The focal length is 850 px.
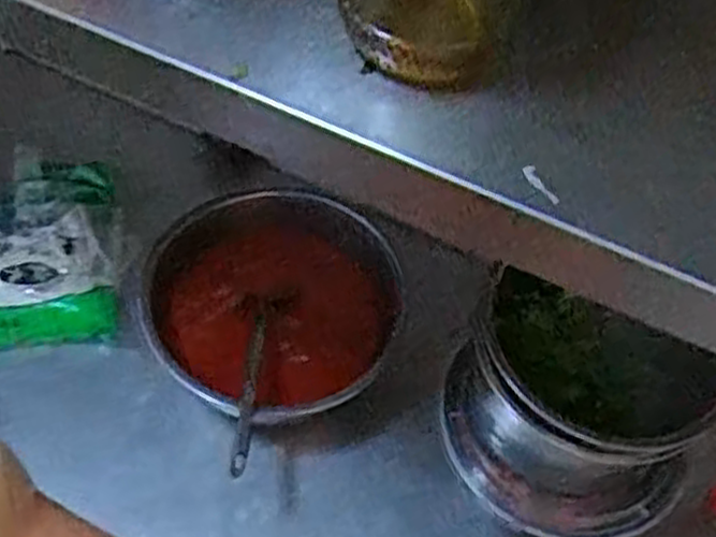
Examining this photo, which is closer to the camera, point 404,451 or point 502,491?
point 502,491

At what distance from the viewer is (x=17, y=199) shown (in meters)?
0.71

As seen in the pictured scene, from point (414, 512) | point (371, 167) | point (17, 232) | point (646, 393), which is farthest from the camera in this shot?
point (371, 167)

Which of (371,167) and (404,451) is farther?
(371,167)

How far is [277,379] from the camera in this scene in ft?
2.17

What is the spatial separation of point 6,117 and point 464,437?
0.57 m

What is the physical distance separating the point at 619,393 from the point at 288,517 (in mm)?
254

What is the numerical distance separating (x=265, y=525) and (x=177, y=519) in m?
0.06

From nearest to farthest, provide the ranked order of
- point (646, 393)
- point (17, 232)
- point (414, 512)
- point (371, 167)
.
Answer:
point (646, 393) < point (414, 512) < point (17, 232) < point (371, 167)

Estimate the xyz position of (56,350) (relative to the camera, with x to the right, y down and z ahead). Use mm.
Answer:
(-240, 65, 674)

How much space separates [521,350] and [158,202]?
36.0 cm

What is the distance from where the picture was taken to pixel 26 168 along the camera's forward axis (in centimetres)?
72.2

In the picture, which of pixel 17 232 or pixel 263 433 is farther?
pixel 17 232

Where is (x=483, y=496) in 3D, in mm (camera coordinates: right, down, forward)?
(85, 154, 571)

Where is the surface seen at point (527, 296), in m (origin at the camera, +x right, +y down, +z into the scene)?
(0.107, 0.018, 0.535)

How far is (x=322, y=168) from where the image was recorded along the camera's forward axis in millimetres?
823

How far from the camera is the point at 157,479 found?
0.62 meters

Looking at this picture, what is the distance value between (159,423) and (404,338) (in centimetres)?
19.8

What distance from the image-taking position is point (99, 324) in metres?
0.68

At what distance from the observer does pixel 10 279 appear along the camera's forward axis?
680 millimetres

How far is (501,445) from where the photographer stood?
22.22 inches

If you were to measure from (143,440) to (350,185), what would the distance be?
0.33 meters

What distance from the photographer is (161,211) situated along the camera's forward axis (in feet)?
2.45
